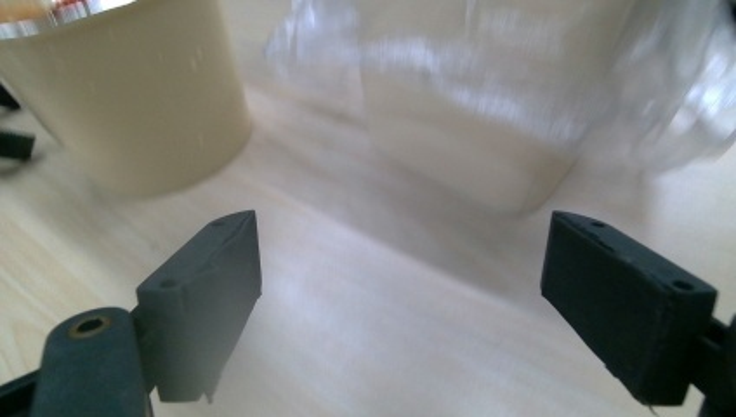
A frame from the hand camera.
Input: The surface at (516, 320) and the surface at (78, 362): distance in mm? Roughly is fine. Just the number.
Output: 221
Input: the depth at the pot at (139, 96) in mm? Roughly is fine. Just the number.
Output: 255
Input: For this image, determine the depth of the surface at (33, 79). (Unit: mm) Roughly is fine. Just the number.
Output: 230
Input: Please determine how far apart the pot at (139, 96) and the surface at (247, 370) are. (Unit: mm) Roughly is fine. Just the number.
Output: 194
Input: How far from the camera would you say the surface at (587, 233) is in mm? Roughly is fine. Just the number.
Output: 84
Input: Say how far the surface at (469, 251) is from the surface at (33, 79). (Unit: mm) Roughly is fine. Just the number.
Output: 296
